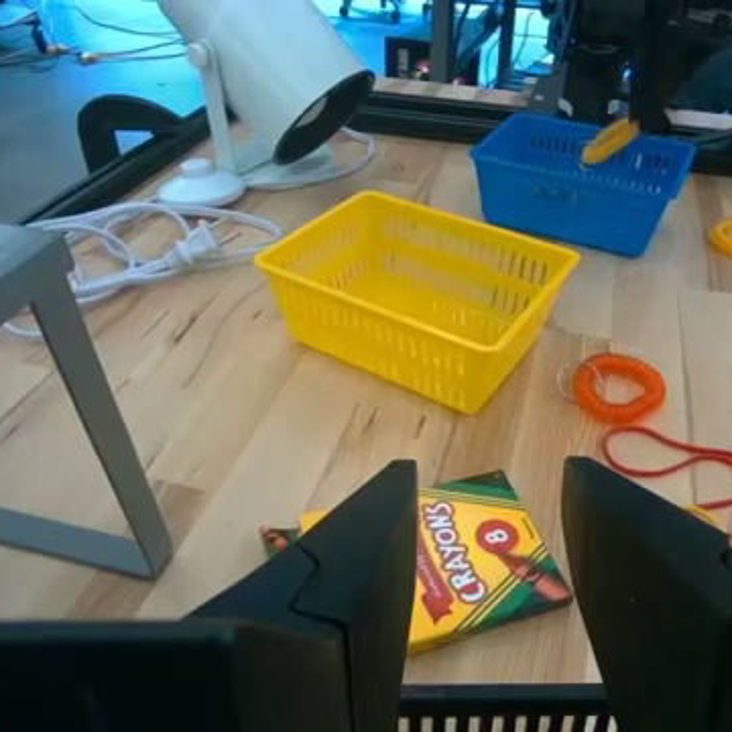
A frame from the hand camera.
[request] is the orange coil at [611, 364] over 0.8 inches wide
Answer yes or no.
[reply] yes
